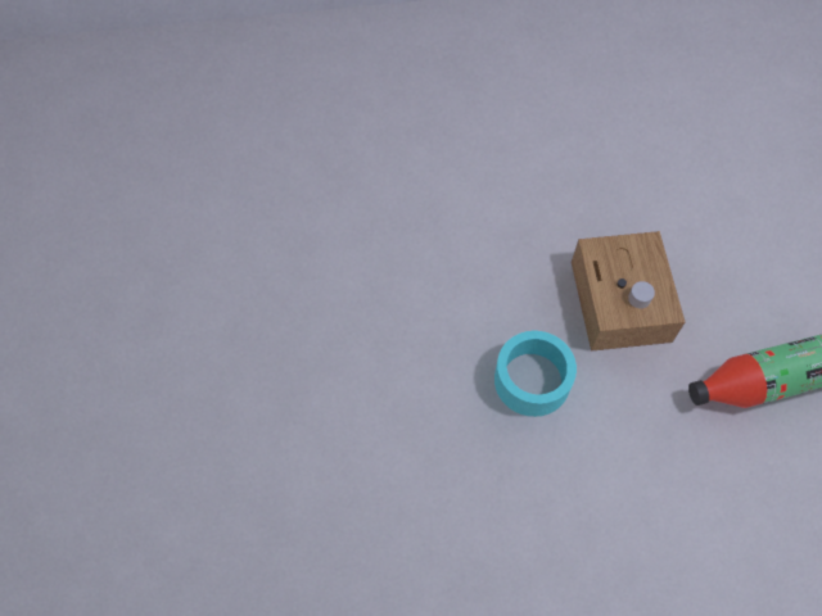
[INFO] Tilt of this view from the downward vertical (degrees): 27°
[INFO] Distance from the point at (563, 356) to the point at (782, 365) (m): 0.268 m
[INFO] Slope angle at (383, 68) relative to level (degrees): 0°
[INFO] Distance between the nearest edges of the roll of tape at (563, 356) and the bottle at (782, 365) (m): 0.144 m
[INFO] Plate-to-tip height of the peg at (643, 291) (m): 0.020 m
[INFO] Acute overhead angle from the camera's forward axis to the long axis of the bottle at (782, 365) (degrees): 75°
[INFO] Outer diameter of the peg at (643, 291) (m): 0.028 m
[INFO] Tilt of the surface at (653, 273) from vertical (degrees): 90°
